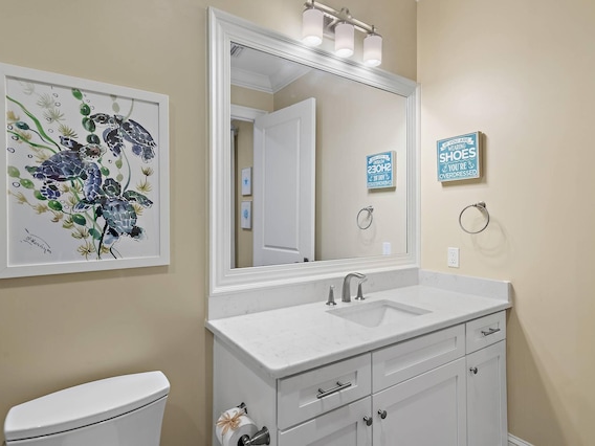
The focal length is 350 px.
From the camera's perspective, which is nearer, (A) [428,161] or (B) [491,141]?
(B) [491,141]

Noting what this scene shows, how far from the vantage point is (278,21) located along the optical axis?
65.7 inches

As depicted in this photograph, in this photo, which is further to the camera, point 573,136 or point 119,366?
point 573,136

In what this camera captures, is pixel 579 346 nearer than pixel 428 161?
Yes

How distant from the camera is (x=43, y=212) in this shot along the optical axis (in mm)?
1171

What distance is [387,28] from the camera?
2.11 metres

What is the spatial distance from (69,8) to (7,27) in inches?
8.1

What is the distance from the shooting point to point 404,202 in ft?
7.36

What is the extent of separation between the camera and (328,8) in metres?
1.75

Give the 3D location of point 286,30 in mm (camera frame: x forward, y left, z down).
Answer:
(1696, 54, -943)

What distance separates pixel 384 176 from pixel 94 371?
5.84 ft

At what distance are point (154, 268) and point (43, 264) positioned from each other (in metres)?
0.36

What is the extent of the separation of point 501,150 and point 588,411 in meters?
1.28

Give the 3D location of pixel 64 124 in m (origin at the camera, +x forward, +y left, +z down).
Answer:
(1.20, 0.81, -0.34)

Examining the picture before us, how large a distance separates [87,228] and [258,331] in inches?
28.8

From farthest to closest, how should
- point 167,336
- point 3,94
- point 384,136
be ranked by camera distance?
1. point 384,136
2. point 167,336
3. point 3,94

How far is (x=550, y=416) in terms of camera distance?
1.66 meters

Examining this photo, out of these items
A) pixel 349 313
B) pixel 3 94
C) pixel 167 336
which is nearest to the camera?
pixel 3 94

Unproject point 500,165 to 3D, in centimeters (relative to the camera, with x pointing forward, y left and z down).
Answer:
(184, -108, -30)

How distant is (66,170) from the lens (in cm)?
121

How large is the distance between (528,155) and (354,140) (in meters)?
0.90

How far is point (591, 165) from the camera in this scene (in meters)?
1.52

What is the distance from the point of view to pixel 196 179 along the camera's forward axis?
146 centimetres
